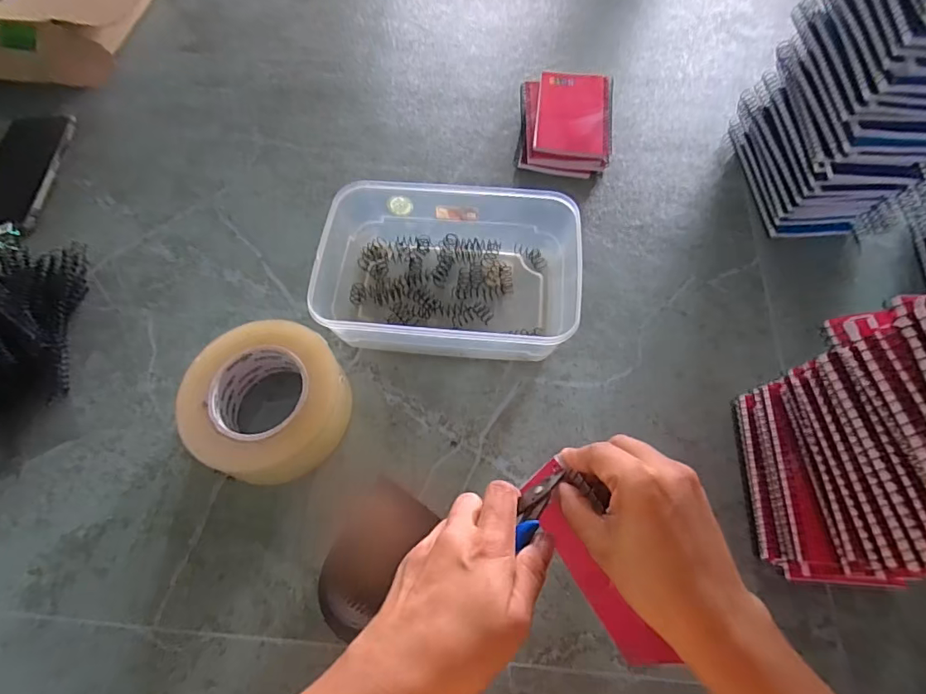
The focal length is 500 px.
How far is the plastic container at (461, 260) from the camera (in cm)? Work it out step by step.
Edges: (313, 263), (582, 281)
Physical span ~ 26.0 cm
Span in pixels = sqrt((582 - 313)**2 + (281 - 263)**2) = 270 px
Distance = focal length * physical span / span in pixels = 500 * 26.0 / 270 = 48.1 cm
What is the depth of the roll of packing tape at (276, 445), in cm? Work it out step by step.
Edges: (174, 402), (353, 402)
Physical span ~ 15.3 cm
Span in pixels = 353 - 174 = 179 px
Distance = focal length * physical span / span in pixels = 500 * 15.3 / 179 = 42.7 cm
